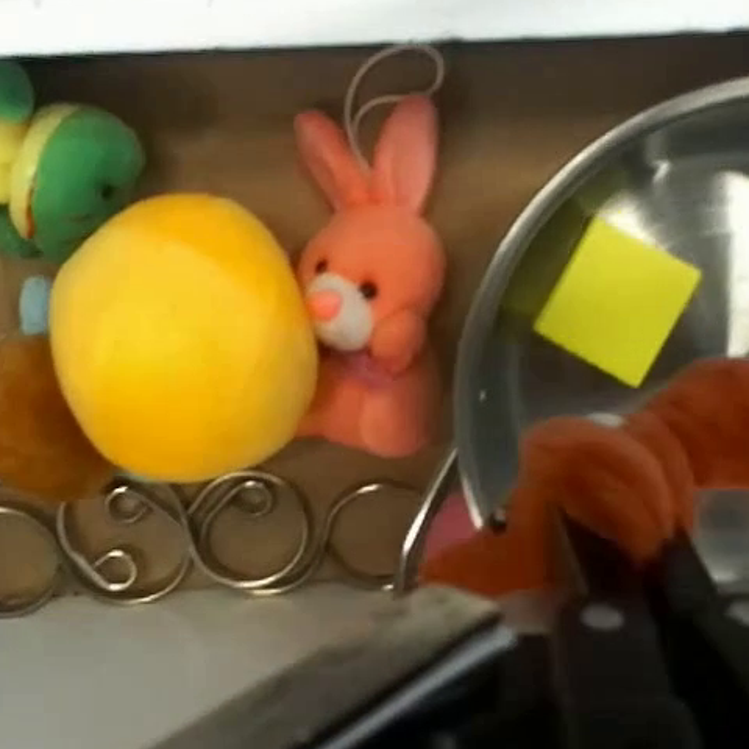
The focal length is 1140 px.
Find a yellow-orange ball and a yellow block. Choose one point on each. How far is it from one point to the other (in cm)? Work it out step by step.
Yellow-orange ball: pixel (181, 336), depth ≈ 23.9 cm
Yellow block: pixel (617, 298), depth ≈ 25.4 cm
Offset in the image plane ≈ 9.4 cm
Depth offset = 25.4 - 23.9 = 1.5 cm
Distance = sqrt(offset in the image plane^2 + depth offset^2) = sqrt(9.4^2 + 1.5^2) = 9.5 cm
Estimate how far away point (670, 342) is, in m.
0.294
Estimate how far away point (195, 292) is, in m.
0.240
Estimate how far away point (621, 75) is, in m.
0.274
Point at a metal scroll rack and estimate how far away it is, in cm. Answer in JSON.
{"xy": [130, 543], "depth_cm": 32.6}
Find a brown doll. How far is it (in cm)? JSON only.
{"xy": [731, 423], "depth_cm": 17.3}
